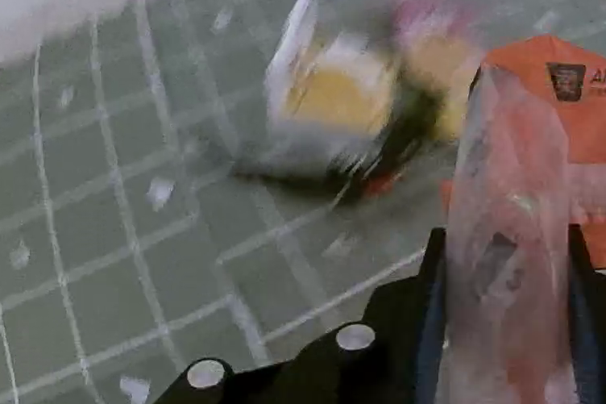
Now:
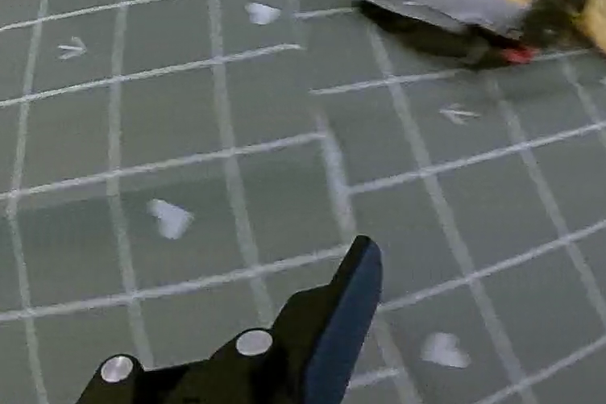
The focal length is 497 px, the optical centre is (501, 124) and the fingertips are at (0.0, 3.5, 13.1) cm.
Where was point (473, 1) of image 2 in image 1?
[332, 140]
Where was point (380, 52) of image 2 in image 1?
[266, 204]
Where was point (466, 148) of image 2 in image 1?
[354, 277]
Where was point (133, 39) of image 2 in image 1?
[64, 239]
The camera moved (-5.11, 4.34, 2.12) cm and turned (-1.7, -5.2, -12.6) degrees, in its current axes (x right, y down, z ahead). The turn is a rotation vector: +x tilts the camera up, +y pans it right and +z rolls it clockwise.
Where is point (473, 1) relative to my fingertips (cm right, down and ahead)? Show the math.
In image 1: (332, 140)
Lens distortion: small
Corrected for the turn = (332, 140) rotated by (1.7, 5.2, 12.6) degrees = (383, 94)
Disparity in y = 94 − 1 = 93 px
Pixels from centre = 94 − 124 = -30 px
Depth = (focal length × move down − pixels from centre × move ahead) ÷ disparity = (497 × 4.34 − (-30) × 2.12) ÷ 93 = (2156.98 − (-63.6)) ÷ 93 = 2220.58 ÷ 93 = 23.9 cm
Right of the camera ≈ -1.4 cm
Down from the camera ≈ -6.1 cm
From the fingertips = (right, down, depth) − fingertips = (-1.4, -6.1, 23.9) − (0.0, 3.5, 13.1) = (-1.4, -9.6, 10.8) cm
Would the fingertips close on that exact spot? no
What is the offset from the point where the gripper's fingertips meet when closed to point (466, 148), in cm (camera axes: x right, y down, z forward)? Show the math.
In image 1: (354, 277)
Lens distortion: too large to triangulate
Depth by eye ≈ 22.0 cm
Right of the camera = (x − centre x) × depth ÷ focal length = (466 − 501) × 22.0 ÷ 497 = -1.5 cm
Down from the camera = (y − centre y) × depth ÷ focal length = (148 − 124) × 22.0 ÷ 497 = 1.1 cm
From the fingertips = (right, down, depth) − fingertips = (-1.5, 1.1, 22.0) − (0.0, 3.5, 13.1) = (-1.5, -2.4, 8.9) cm
Would the fingertips close on that exact spot? no
